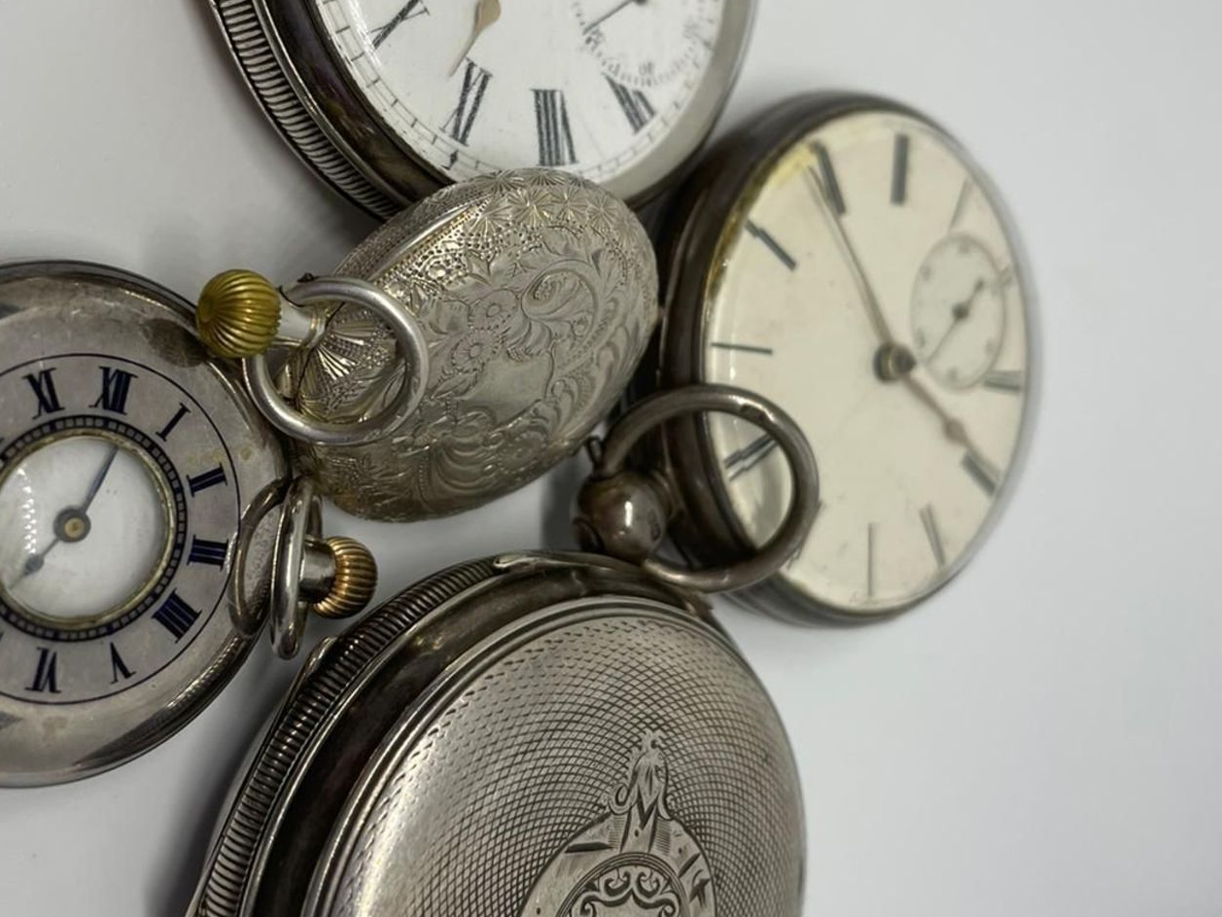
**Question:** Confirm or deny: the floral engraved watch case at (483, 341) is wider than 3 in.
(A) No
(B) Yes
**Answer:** (A) No

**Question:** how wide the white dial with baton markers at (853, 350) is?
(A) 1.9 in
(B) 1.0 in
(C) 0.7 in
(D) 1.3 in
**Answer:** (A) 1.9 in

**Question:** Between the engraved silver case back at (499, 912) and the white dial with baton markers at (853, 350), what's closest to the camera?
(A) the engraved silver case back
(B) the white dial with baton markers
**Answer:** (A) the engraved silver case back

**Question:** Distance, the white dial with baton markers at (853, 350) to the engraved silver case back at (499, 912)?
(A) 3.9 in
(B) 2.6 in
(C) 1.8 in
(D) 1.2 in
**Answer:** (B) 2.6 in

